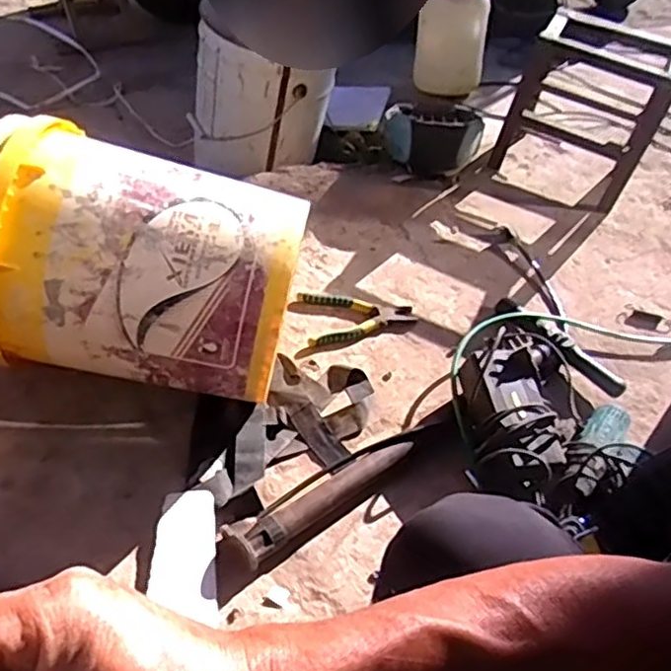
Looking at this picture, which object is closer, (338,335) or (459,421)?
(459,421)

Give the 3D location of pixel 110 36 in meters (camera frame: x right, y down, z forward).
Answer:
(-0.694, -0.919, 2.120)

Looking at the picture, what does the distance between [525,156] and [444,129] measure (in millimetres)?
278

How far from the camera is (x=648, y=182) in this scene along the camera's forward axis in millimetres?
1525

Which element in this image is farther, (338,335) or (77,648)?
(338,335)

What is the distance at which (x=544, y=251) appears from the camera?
1282mm

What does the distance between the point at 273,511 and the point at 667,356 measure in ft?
2.42

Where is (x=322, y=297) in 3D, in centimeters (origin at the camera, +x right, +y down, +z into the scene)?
(-2.1, -6.0, 108.5)

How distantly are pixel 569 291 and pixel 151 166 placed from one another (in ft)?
2.51

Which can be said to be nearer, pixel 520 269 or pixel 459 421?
pixel 459 421

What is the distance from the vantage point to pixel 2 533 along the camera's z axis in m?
0.74

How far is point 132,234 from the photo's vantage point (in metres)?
0.74

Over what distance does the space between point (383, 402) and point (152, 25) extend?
1.70 meters

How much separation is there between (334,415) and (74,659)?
0.70m

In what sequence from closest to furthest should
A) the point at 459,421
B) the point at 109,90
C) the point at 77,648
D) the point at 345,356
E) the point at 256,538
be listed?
the point at 77,648 < the point at 256,538 < the point at 459,421 < the point at 345,356 < the point at 109,90

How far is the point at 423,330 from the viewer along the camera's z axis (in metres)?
1.09

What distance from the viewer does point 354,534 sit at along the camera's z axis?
2.664 feet

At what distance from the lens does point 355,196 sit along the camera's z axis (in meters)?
1.29

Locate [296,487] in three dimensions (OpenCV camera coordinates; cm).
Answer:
(-4.9, 19.2, 84.6)

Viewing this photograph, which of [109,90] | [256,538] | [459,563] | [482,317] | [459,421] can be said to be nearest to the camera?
[459,563]

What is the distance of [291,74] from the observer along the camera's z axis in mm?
1319

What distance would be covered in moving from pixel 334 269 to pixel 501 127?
0.56 m

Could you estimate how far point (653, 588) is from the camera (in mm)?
315
